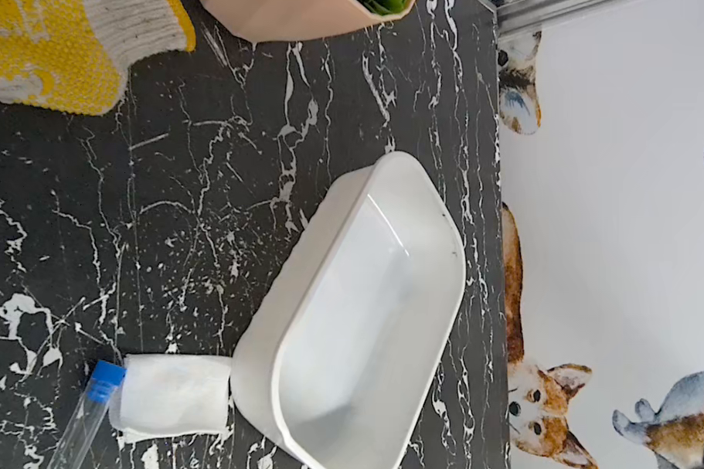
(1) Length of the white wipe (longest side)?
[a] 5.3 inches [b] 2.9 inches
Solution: [b]
